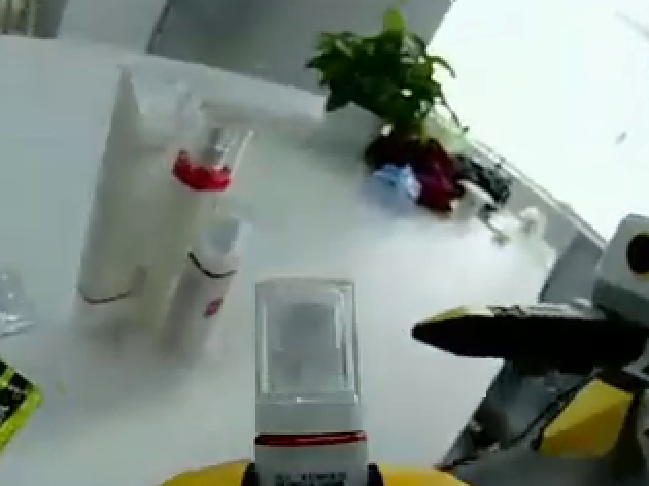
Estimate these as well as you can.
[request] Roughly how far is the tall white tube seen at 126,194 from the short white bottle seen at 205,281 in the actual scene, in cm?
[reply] I get 7.3 cm.
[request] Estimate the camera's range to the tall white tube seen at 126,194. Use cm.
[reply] Looks like 23.2 cm.
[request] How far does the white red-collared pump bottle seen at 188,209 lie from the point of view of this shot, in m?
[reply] Somewhere near 0.272 m.
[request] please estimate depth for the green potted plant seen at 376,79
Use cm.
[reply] Approximately 91.9 cm.
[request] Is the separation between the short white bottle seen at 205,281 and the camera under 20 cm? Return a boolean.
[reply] false
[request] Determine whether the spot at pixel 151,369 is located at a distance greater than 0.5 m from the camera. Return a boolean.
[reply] false
